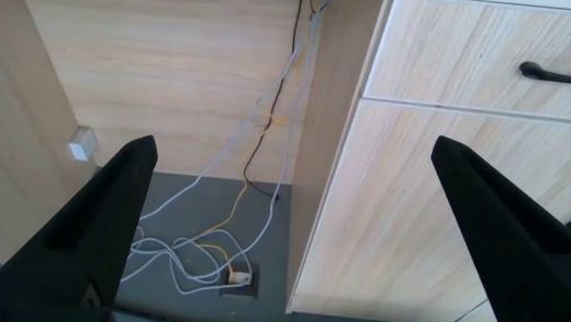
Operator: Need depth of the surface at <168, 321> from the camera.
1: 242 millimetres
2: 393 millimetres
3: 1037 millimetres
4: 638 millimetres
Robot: 3
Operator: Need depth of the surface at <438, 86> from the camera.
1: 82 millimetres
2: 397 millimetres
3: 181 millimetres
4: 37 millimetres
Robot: 2
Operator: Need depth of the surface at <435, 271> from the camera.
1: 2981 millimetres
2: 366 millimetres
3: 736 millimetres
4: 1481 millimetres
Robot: 3
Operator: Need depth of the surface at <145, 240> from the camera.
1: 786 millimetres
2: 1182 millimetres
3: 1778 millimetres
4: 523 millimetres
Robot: 2
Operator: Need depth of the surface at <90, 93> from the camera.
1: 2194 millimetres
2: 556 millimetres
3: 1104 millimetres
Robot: 3
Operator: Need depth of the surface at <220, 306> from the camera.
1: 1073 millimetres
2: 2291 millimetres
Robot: 1
